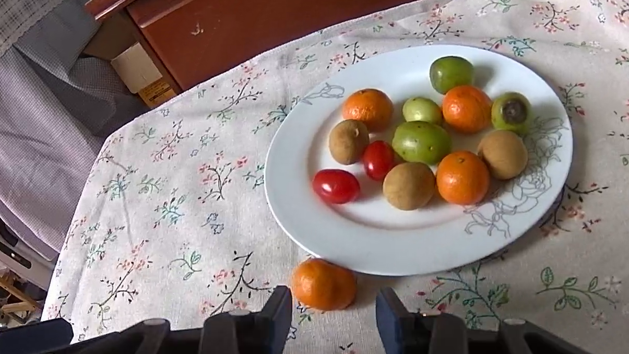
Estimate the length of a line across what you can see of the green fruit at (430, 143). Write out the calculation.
True size ≈ 3.5 cm
Endpoints: (393, 138), (451, 146)
Size in the image = √((451 - 393)² + (146 - 138)²) = 59 px
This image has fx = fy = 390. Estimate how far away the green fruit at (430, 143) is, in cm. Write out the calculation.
Distance = focal length · true size / size in the image = 390 · 3.5 / 59 = 23.1 cm
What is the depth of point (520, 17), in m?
0.297
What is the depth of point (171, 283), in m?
0.263
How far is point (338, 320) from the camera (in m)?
0.200
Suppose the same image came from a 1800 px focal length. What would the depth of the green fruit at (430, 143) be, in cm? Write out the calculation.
Distance = focal length · true size / size in the image = 1800 · 3.5 / 59 = 106.8 cm
